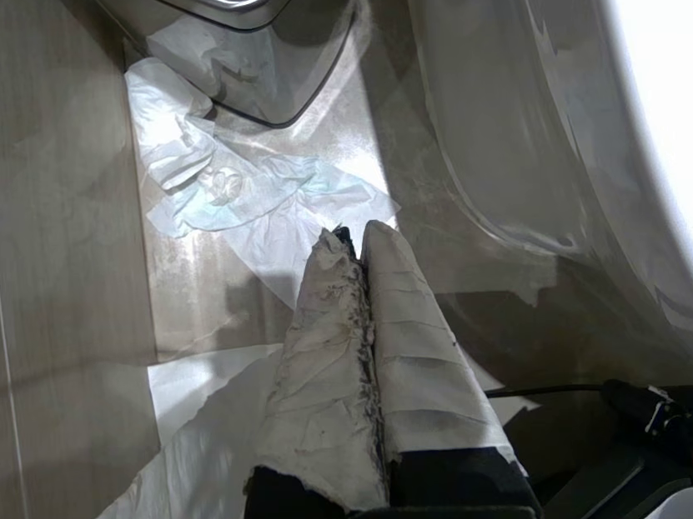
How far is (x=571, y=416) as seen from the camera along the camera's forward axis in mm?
565

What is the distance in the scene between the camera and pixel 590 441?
549mm

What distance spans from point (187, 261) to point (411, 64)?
343mm

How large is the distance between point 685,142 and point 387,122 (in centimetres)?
46.0

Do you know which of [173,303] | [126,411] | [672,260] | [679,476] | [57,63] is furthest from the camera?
[173,303]

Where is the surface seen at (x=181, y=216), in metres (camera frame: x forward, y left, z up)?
(0.614, 0.188, 0.049)

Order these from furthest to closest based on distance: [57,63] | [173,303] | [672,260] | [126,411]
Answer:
[173,303]
[126,411]
[57,63]
[672,260]

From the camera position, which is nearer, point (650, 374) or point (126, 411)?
point (126, 411)

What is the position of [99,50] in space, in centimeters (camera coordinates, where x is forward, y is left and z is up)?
(54.5, 25.1, 21.2)

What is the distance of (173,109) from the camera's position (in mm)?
588

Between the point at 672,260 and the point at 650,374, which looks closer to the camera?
the point at 672,260

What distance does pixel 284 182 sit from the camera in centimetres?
61.4

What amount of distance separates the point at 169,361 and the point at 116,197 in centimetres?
19.5

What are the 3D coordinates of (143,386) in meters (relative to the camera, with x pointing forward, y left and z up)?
(0.575, 0.220, -0.137)

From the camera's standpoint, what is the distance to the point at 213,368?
1.999 ft

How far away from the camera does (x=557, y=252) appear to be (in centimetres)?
63.9

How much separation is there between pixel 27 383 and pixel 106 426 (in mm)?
131

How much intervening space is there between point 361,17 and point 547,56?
44.7cm

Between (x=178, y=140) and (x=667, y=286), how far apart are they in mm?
496

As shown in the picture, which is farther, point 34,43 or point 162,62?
point 162,62

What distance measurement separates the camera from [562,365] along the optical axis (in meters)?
0.641

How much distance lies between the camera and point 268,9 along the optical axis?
33.2 centimetres

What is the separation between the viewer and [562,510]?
1.431ft
